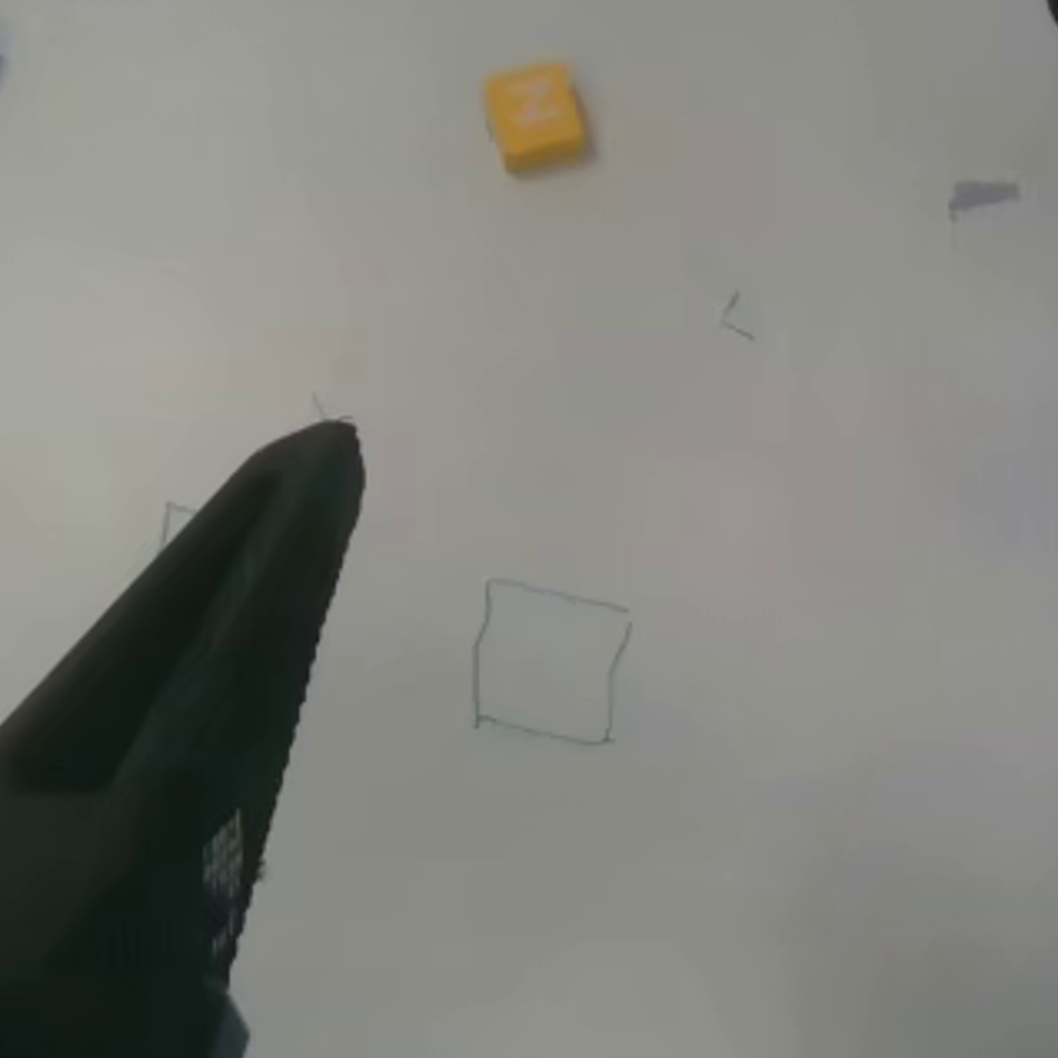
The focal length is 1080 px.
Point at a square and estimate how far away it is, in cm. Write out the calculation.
Position in the image: (553, 637)
Edge pixels: (536, 734), (561, 593)
Size in pixels = √((561 - 536)² + (734 - 593)²) = 143 px
Real size ≈ 4.8 cm
Distance from the camera = focal length × real size / size in pixels = 1080 × 4.8 / 143 = 36.3 cm
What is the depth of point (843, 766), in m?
0.374
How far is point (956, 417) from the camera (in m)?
0.392
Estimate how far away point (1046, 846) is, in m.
0.377
